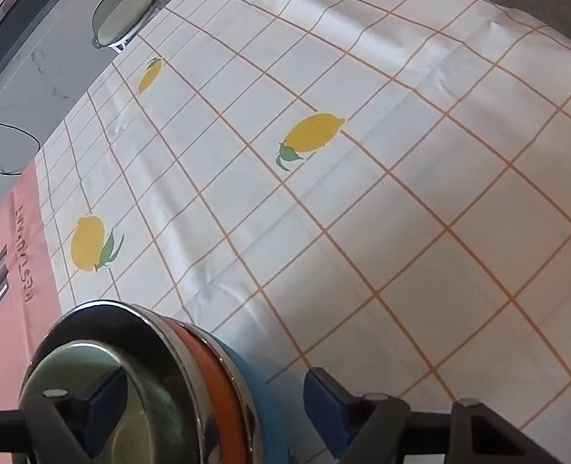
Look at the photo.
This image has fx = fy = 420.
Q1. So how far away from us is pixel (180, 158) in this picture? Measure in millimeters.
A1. 319

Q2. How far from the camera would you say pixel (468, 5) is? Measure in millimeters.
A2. 238

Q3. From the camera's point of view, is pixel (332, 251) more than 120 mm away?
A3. Yep

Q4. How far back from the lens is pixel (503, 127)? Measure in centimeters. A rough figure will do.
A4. 20

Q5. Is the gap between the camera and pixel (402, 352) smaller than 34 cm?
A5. Yep

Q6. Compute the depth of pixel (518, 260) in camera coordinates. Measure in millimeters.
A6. 174

